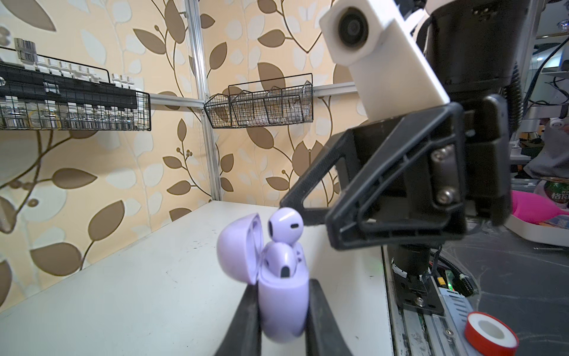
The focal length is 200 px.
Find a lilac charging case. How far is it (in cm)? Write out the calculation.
Position in the image: (283, 293)
Endpoints: (237, 220), (305, 323)
Span in the image = sqrt((305 - 237)^2 + (323 - 220)^2) = 123 px
True span: about 4.8 cm
Distance = focal length * true span / span in the image = 200 * 4.8 / 123 = 7.8 cm
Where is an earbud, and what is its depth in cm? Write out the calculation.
Position in the image: (285, 221)
Endpoints: (268, 221), (302, 229)
Span in the image = sqrt((302 - 268)^2 + (229 - 221)^2) = 35 px
True span: about 1.7 cm
Distance = focal length * true span / span in the image = 200 * 1.7 / 35 = 9.7 cm
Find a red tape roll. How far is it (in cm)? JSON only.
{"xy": [489, 334], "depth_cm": 26.7}
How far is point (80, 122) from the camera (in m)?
0.390
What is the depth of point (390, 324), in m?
0.321
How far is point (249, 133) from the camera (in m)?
0.849
